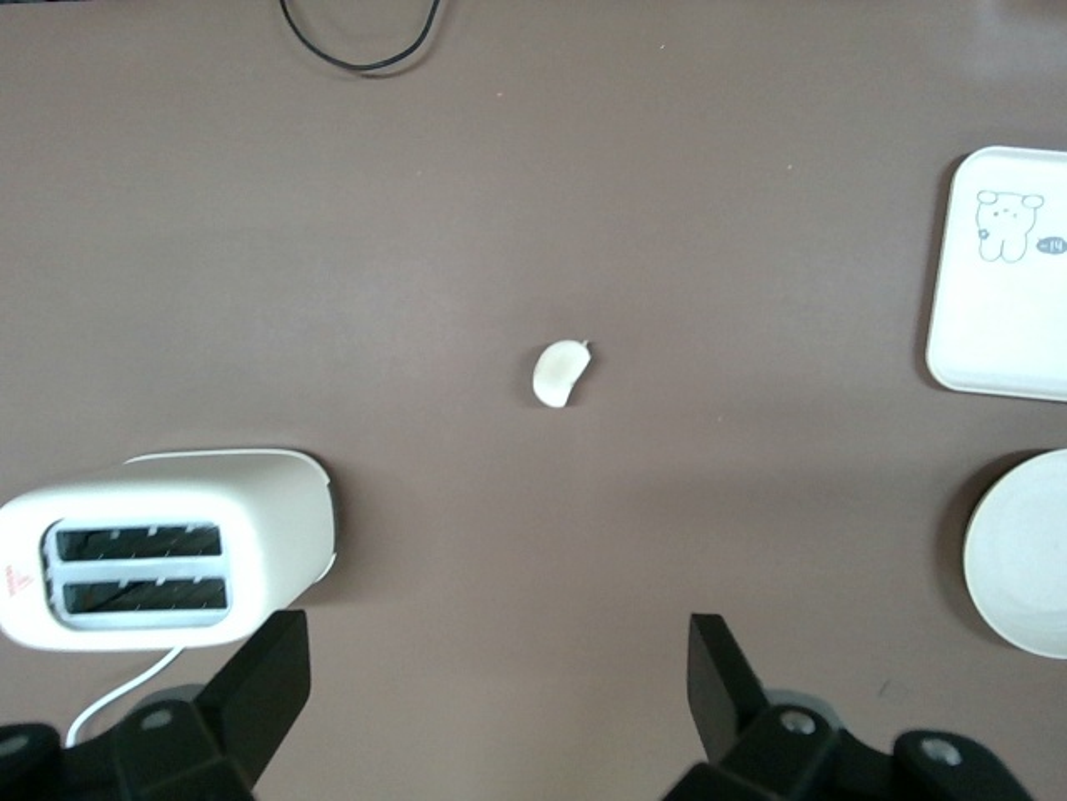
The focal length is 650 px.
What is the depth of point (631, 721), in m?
0.641
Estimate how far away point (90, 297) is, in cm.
62.6
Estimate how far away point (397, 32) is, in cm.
59.8
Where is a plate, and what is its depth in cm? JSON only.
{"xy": [1017, 533], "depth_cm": 60.9}
